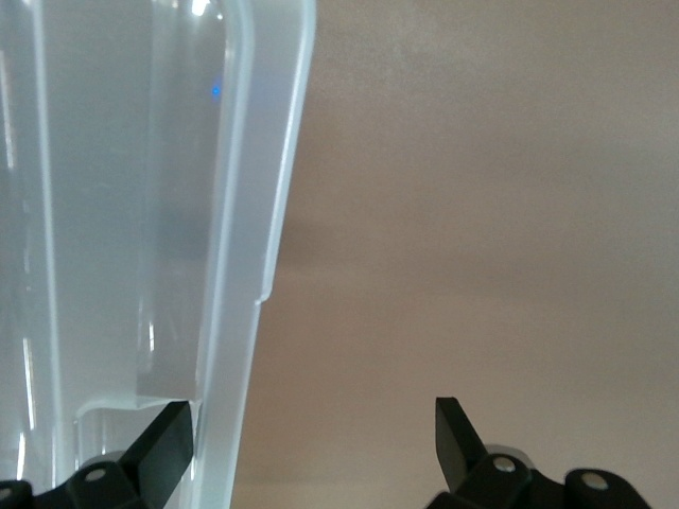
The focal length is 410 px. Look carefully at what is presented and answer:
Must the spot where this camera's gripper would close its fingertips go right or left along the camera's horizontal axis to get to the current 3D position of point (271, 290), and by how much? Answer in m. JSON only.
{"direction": "left", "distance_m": 0.046}

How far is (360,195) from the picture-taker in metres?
0.309

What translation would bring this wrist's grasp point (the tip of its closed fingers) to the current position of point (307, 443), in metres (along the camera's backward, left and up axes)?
(-0.238, 0.024, -0.125)

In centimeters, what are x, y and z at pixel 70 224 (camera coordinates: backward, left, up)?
(-27.4, 18.3, 2.2)

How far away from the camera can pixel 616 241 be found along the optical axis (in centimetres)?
36.4

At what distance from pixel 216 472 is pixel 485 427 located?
12.09 inches

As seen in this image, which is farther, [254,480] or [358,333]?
[254,480]

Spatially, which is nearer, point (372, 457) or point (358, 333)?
point (358, 333)

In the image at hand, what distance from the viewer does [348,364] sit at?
1.214 feet

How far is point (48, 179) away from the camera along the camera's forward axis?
26.4 centimetres

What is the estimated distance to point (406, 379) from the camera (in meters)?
0.388

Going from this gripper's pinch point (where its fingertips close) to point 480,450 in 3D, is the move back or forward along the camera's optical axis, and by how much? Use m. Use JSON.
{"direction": "back", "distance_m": 0.049}

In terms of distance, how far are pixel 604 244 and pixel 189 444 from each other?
369 millimetres

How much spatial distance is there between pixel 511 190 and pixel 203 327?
263mm

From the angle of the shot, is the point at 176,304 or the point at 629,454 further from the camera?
the point at 629,454

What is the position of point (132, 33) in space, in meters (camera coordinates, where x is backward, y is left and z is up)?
(-0.243, 0.125, 0.133)

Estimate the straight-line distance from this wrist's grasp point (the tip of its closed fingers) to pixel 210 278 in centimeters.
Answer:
16.4

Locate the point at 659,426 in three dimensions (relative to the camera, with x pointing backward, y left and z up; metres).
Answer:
(-0.480, -0.374, -0.201)

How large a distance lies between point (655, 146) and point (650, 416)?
32.4 centimetres

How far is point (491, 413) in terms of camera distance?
42.6 cm

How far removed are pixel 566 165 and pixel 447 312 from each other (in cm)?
15.4

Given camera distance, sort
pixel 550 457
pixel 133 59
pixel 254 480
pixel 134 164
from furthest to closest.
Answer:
pixel 550 457, pixel 254 480, pixel 134 164, pixel 133 59

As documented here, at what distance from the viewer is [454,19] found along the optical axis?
270 mm

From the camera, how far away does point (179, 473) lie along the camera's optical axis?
13.6cm

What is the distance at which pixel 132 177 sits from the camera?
0.888ft

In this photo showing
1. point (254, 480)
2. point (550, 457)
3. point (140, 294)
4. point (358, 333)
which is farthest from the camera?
point (550, 457)

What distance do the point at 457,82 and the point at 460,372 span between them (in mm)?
261
